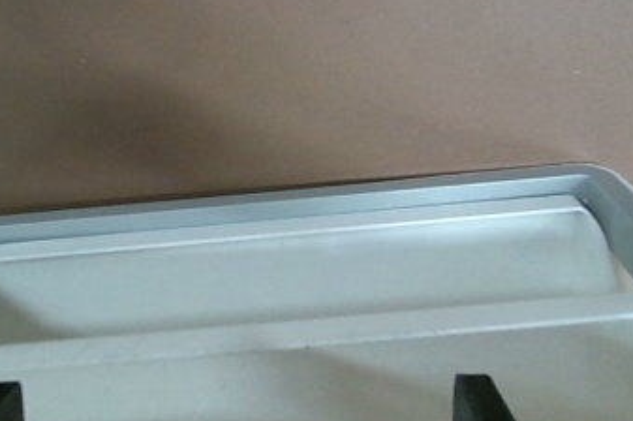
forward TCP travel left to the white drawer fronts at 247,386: 3.4 cm
